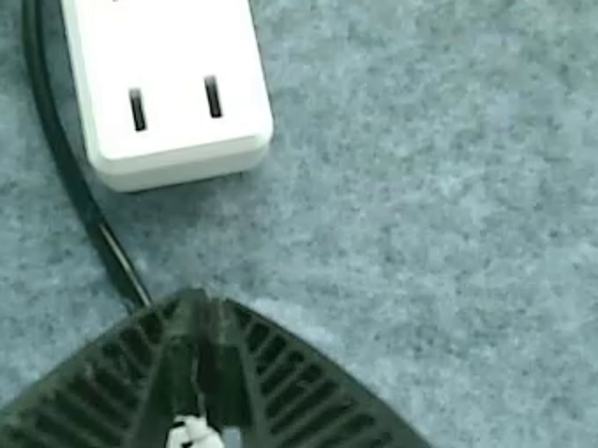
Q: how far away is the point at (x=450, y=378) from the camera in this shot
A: It's roughly 14.2 cm from the lens.
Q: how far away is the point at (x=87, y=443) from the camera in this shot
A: It's roughly 9.4 cm from the lens.
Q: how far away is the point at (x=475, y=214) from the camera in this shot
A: It's roughly 14.6 cm from the lens.
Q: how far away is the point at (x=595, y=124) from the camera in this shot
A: It's roughly 15.0 cm from the lens.
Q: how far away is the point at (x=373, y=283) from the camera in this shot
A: It's roughly 14.2 cm from the lens.
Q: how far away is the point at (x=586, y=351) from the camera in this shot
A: It's roughly 14.5 cm from the lens.
